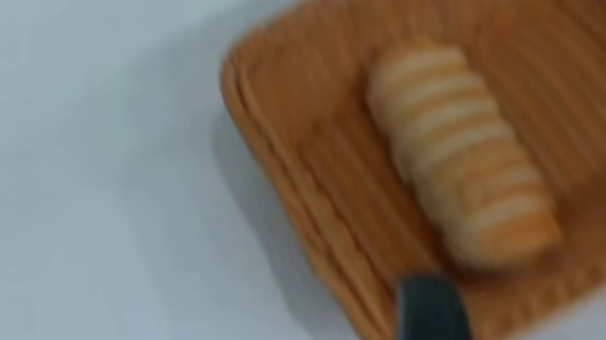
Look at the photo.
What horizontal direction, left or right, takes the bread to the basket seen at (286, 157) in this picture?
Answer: left
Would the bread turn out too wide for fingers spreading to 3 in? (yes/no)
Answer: no
